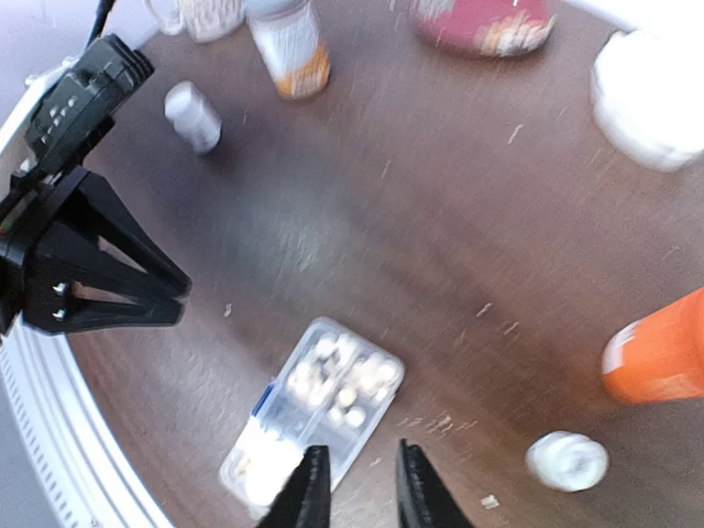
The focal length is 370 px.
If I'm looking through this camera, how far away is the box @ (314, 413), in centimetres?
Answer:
22.4
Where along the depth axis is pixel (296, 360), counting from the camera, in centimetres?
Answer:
24.0
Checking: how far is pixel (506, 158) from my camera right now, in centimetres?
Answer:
27.1
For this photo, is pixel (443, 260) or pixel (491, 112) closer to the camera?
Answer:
pixel (443, 260)
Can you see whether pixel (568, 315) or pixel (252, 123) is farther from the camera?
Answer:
pixel (252, 123)
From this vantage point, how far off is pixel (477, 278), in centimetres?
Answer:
24.1
